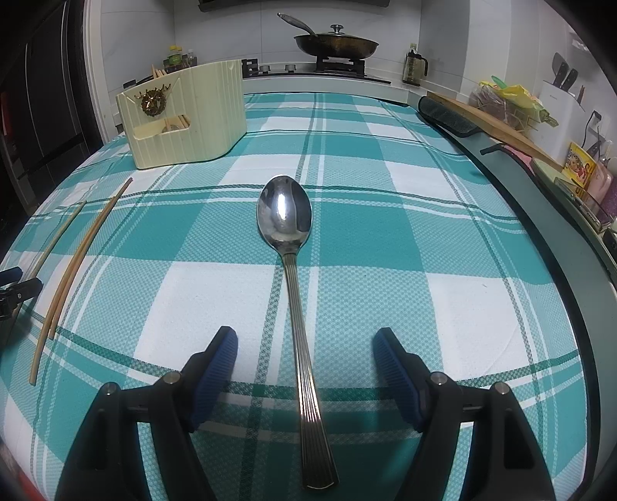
Tell me how far into the scene the spoon at (x=287, y=239) sits, measured from the camera. Report lengths in m. Answer in JSON.
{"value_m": 0.155}
Pixel (x=479, y=296) to the cream holder at (x=189, y=123), how far? Report lengths in m. Answer in JSON.
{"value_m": 0.328}
What's the depth to the cream holder at (x=189, y=123)? Report lengths in m. Answer in JSON.
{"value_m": 0.216}
Pixel (x=107, y=226) vs pixel (x=275, y=281), which is nearer the lens? Answer in JSON.
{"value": "pixel (x=275, y=281)"}
In this picture, how far from the camera is pixel (x=182, y=376)? Report lengths in m. Answer in JSON.
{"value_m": 0.071}
How far does pixel (x=399, y=301) lie from the point of view of this shot? Report lengths in m. Answer in JSON.
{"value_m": 0.133}
Range to pixel (x=479, y=296)? Report lengths in m. Answer in JSON.
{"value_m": 0.132}
Find the distance between pixel (x=462, y=244) and the camera. Report lengths in m. Answer in JSON.
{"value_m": 0.166}
